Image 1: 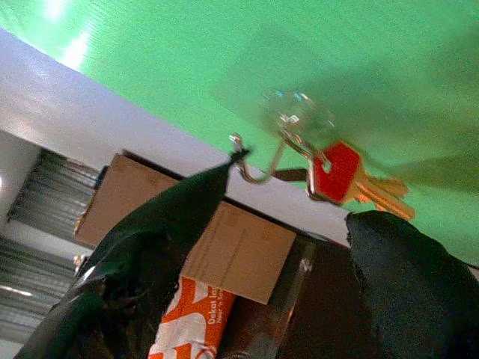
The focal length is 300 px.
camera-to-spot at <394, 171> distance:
12 centimetres
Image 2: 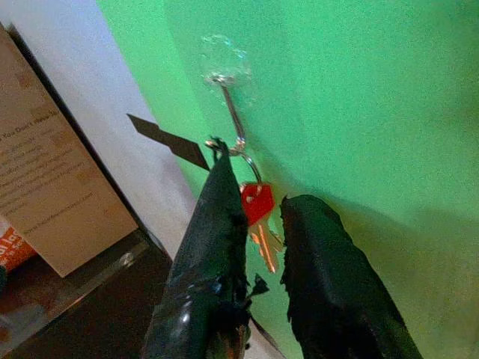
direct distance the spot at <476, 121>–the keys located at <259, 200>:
7 centimetres
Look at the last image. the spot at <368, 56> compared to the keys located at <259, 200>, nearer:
the spot at <368, 56>
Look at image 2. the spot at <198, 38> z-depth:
10 centimetres
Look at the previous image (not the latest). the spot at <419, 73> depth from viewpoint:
7 centimetres
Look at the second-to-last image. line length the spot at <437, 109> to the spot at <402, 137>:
2 centimetres
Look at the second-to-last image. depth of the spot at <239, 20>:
8 centimetres
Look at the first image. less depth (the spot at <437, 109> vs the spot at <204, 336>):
the spot at <437, 109>
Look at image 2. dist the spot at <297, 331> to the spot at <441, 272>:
4 centimetres
